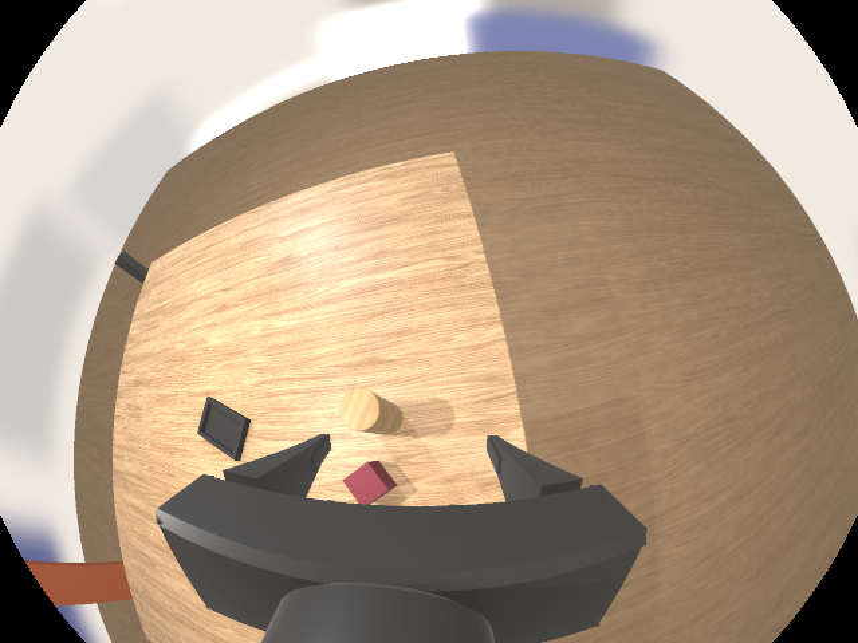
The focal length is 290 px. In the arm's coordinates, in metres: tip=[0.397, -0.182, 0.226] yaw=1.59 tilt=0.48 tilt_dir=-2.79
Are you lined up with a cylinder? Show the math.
Cylinder: pixel (369, 413)
Where the gripper would land: (444, 444)
Error right in the image: about -0.059 m
Error up in the image: about 0.028 m
Image right, in the arm's axes = (cos(yaw), sin(yaw)) = (cos(1.59), sin(1.59)) = (-0.019, 1.000)
Image up, in the arm's axes = (-sin(yaw), cos(yaw)) = (-1.000, -0.019)
Move = error right * image right + error up * image up = -0.059 * (-0.019, 1.000) + 0.028 * (-1.000, -0.019) = (-0.027, -0.060) m
Target = tip + move = (0.397, -0.182) + (-0.027, -0.060) = (0.370, -0.242) m
Length of the move = sqrt((-0.027)^2 + (-0.060)^2) = 0.066 m
Lined up (within 0.02 m)? 0.066 >= 0.02, so no
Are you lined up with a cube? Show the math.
Cube: pixel (369, 482)
Where the gripper would land: (444, 444)
Error right in the image: about -0.077 m
Error up in the image: about -0.045 m
Image right, in the arm's axes = (cos(yaw), sin(yaw)) = (cos(1.59), sin(1.59)) = (-0.019, 1.000)
Image up, in the arm's axes = (-sin(yaw), cos(yaw)) = (-1.000, -0.019)
Move = error right * image right + error up * image up = -0.077 * (-0.019, 1.000) + (-0.045) * (-1.000, -0.019) = (0.046, -0.076) m
Target = tip + move = (0.397, -0.182) + (0.046, -0.076) = (0.443, -0.258) m
Length of the move = sqrt(0.046^2 + (-0.076)^2) = 0.089 m
Lined up (within 0.02 m)? 0.089 >= 0.02, so no
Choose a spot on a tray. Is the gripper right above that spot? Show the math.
Tray: pixel (224, 427)
Where the gripper would land: (444, 444)
Error right in the image: about -0.344 m
Error up in the image: about -0.002 m
Image right, in the arm's axes = (cos(yaw), sin(yaw)) = (cos(1.59), sin(1.59)) = (-0.019, 1.000)
Image up, in the arm's axes = (-sin(yaw), cos(yaw)) = (-1.000, -0.019)
Move = error right * image right + error up * image up = -0.344 * (-0.019, 1.000) + (-0.002) * (-1.000, -0.019) = (0.009, -0.344) m
Target = tip + move = (0.397, -0.182) + (0.009, -0.344) = (0.406, -0.526) m
Length of the move = sqrt(0.009^2 + (-0.344)^2) = 0.344 m
Lined up (within 0.02 m)? 0.344 >= 0.02, so no
